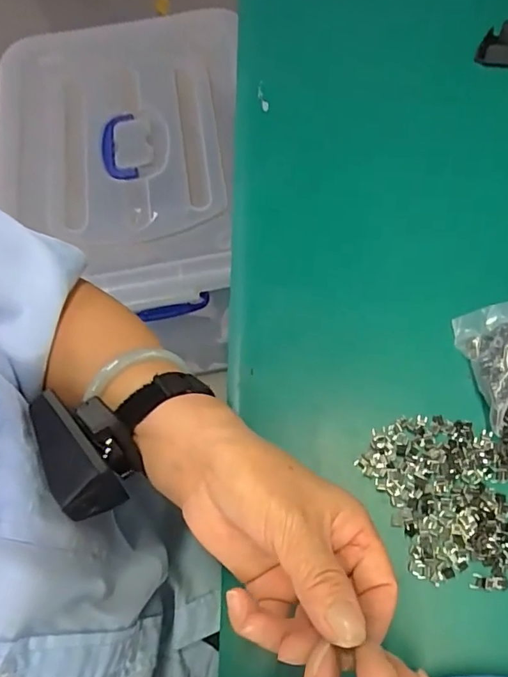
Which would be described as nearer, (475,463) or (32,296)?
(475,463)

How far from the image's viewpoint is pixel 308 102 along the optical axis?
86.4 centimetres

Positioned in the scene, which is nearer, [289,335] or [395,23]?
[395,23]

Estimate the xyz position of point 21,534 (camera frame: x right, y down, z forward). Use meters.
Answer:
(-0.100, 0.091, 0.234)

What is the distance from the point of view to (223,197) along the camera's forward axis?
3.043 ft

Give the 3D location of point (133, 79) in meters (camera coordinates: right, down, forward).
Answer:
(-0.203, -0.465, 1.106)

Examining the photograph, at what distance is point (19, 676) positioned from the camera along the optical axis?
0.700 ft

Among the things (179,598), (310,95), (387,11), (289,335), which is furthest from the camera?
(289,335)

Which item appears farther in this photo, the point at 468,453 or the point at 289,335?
the point at 289,335

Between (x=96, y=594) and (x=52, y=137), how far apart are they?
0.977 m

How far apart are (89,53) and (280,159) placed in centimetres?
47.2

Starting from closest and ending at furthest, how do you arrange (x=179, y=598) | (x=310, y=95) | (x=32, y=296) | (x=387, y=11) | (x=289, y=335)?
(x=32, y=296)
(x=179, y=598)
(x=387, y=11)
(x=310, y=95)
(x=289, y=335)

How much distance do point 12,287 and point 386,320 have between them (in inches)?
29.59

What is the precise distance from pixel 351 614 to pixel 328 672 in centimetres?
2.3

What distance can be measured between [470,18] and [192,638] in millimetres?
831

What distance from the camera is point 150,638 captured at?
11.90 inches

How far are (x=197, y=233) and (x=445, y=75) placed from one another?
43.9cm

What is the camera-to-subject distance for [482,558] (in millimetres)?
257

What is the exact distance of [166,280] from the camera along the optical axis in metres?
0.873

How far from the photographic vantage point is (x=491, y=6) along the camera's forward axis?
68.5 centimetres

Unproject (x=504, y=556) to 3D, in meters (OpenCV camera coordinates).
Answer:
(0.149, 0.130, 0.255)

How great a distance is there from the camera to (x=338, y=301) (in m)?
1.023

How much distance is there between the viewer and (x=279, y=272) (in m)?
1.100
